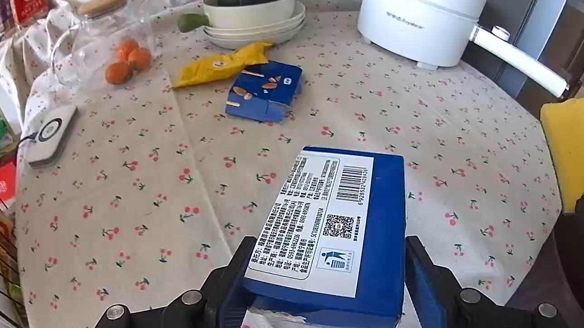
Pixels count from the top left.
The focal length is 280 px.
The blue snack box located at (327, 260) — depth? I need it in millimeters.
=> 93 millimeters
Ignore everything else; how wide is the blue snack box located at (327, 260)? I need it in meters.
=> 0.054 meters
